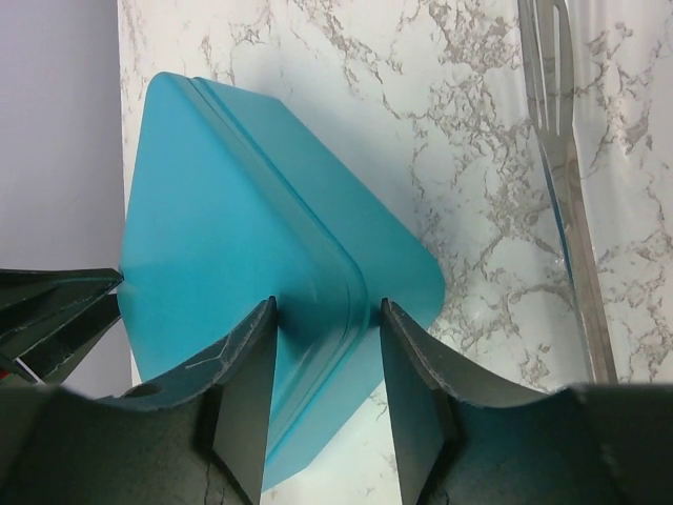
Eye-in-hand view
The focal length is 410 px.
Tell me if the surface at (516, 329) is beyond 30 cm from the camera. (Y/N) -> N
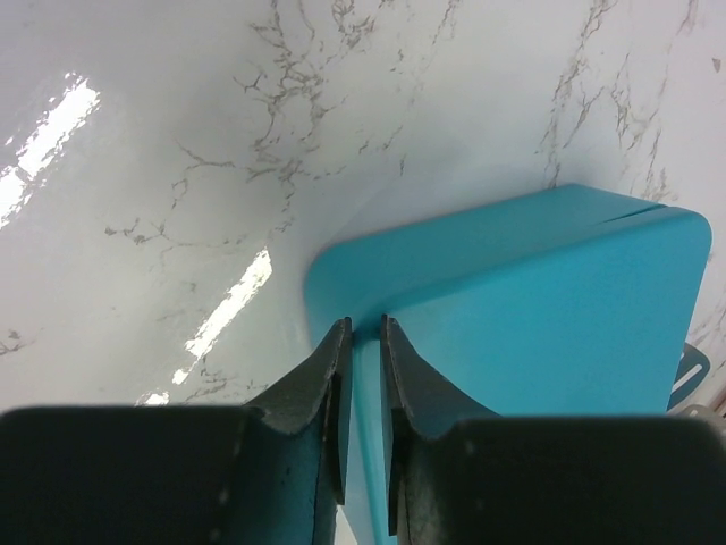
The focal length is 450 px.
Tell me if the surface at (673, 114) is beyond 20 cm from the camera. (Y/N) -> Y
